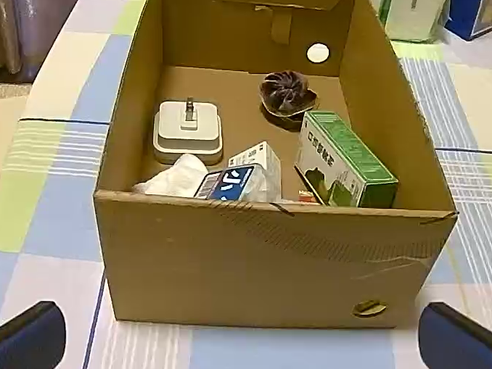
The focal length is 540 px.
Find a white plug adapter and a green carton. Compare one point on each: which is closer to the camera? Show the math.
White plug adapter: pixel (187, 133), depth ≈ 49.2 cm
Green carton: pixel (349, 162), depth ≈ 41.8 cm
Depths: 41.8 < 49.2
Closer: green carton
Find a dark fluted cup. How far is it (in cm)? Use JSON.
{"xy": [287, 93], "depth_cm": 53.9}
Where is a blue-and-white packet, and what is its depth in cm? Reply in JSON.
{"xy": [240, 180], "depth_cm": 38.7}
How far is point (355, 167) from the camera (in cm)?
41.0
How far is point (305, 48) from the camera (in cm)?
60.0
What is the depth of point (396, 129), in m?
0.42
